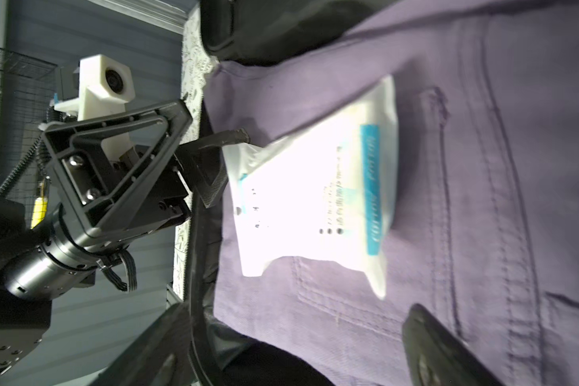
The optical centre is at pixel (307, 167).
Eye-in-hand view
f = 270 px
Query: What are the components, in centimeters, of the vector that starts at the fingertips and ends at the white packet? Use camera axes x right, y down, z forward.
Result: [1.0, -3.8, 7.0]
